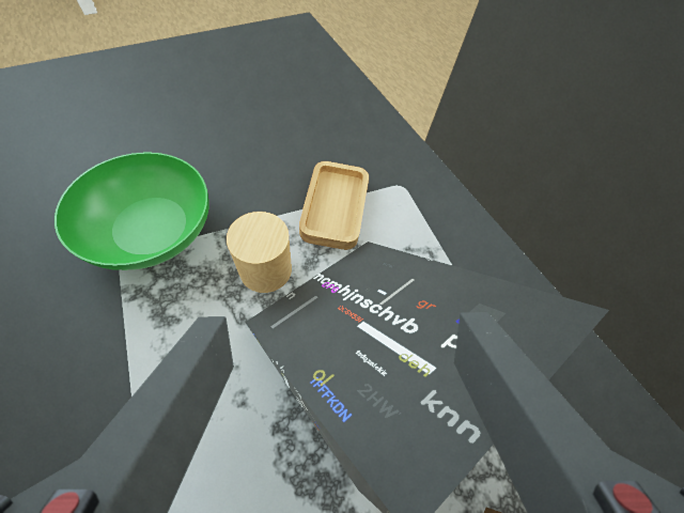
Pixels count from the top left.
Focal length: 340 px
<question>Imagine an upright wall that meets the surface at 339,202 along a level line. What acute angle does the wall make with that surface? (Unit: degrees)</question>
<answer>90</answer>
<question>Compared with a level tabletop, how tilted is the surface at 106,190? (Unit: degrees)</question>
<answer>45</answer>
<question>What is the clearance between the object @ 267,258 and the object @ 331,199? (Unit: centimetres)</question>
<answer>2</answer>
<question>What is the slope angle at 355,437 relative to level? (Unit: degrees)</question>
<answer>42</answer>
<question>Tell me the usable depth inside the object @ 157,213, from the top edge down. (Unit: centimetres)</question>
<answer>3</answer>
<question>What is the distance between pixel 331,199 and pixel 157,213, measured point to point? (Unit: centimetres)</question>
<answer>15</answer>
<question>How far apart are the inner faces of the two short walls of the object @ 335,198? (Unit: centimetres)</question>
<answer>7</answer>
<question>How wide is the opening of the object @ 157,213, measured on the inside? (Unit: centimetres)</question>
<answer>10</answer>
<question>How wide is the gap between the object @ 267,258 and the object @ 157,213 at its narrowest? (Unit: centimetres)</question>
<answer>3</answer>
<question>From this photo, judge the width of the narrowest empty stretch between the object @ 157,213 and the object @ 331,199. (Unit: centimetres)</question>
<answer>7</answer>
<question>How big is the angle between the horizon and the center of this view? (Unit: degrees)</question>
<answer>60</answer>
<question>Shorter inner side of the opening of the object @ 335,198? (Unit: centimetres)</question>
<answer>4</answer>
